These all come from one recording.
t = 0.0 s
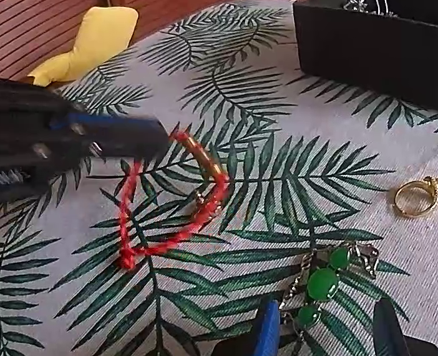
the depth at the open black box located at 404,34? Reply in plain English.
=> The open black box located at 404,34 sits 0.195 m from the camera.
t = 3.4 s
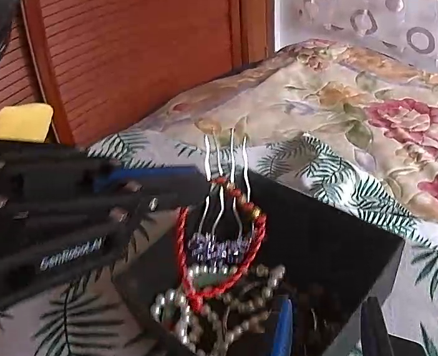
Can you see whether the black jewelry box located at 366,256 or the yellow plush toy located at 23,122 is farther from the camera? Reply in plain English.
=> Of the black jewelry box located at 366,256 and the yellow plush toy located at 23,122, the one sitting further away is the yellow plush toy.
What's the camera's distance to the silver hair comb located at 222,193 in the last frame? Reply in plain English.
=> The camera depth at the silver hair comb located at 222,193 in the last frame is 0.270 m.
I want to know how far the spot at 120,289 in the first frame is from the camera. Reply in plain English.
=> The estimated depth of the spot at 120,289 in the first frame from the camera is 0.172 m.
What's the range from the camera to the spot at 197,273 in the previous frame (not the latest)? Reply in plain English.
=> The spot at 197,273 in the previous frame (not the latest) lies at roughly 0.166 m from the camera.
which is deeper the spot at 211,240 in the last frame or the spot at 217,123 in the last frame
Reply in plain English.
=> In terms of distance to the camera, between the spot at 211,240 in the last frame and the spot at 217,123 in the last frame the larger belongs to the spot at 217,123 in the last frame.
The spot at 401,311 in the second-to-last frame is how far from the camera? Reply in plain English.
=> Seen from the camera, the spot at 401,311 in the second-to-last frame lies at a depth of 0.124 m.
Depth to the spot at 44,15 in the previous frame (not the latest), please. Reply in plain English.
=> Measured from the camera, the spot at 44,15 in the previous frame (not the latest) is 0.807 m away.
